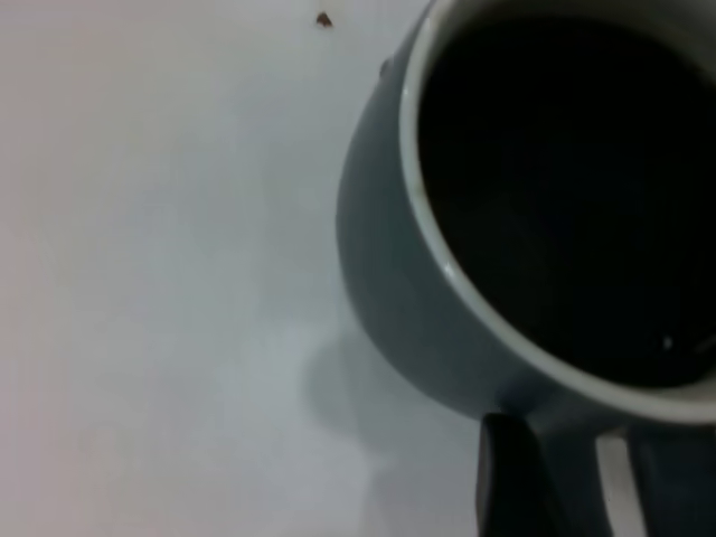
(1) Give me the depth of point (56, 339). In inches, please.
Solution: Around 7.8 inches
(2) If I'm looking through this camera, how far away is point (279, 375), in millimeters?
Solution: Around 201 millimeters
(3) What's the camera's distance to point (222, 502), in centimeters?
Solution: Around 19.5 centimeters
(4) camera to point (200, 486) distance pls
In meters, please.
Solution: Around 0.195 meters
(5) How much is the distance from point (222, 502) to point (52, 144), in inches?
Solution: Around 4.6 inches
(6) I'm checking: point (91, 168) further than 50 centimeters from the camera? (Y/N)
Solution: N
